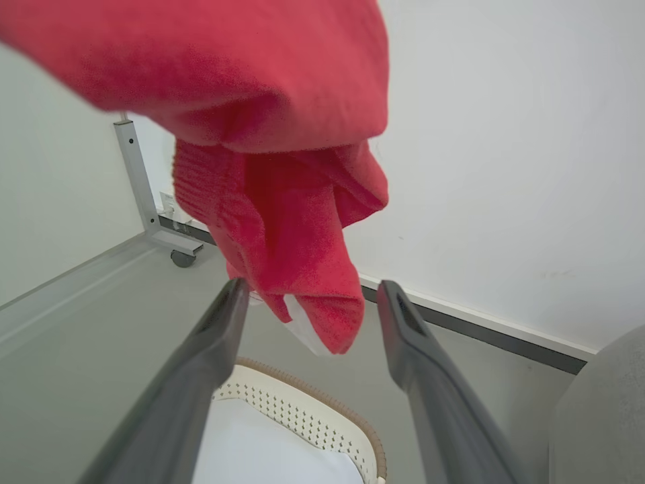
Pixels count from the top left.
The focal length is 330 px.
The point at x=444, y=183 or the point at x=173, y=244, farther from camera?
point at x=173, y=244
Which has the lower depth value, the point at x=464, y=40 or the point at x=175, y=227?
point at x=464, y=40
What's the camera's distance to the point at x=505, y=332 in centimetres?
65.4
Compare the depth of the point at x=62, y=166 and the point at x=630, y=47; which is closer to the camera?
point at x=630, y=47
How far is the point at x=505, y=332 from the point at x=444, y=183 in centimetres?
33.0
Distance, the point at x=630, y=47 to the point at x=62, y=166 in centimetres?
100.5
